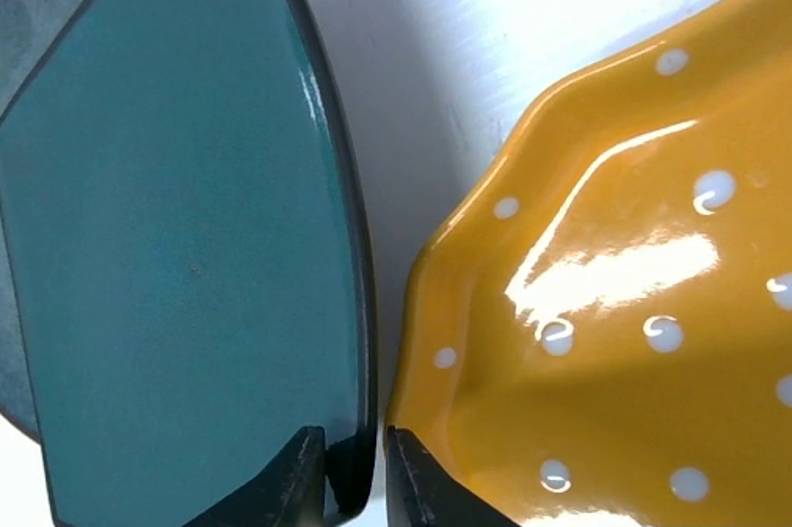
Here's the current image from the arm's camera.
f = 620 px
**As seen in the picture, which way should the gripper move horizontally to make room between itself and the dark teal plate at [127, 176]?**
right

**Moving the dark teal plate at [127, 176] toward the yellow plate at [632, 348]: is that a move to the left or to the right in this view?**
right

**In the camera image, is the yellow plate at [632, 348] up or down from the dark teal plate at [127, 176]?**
down

